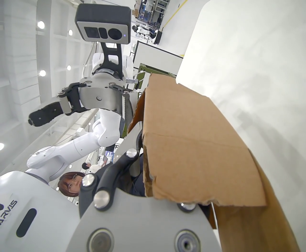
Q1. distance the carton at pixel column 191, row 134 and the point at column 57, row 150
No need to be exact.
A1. 0.5 metres.

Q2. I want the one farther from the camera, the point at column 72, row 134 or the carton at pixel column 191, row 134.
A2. The point at column 72, row 134.

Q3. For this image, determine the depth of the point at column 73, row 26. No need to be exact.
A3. 4.5 metres.

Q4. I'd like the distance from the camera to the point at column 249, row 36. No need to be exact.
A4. 0.2 metres.

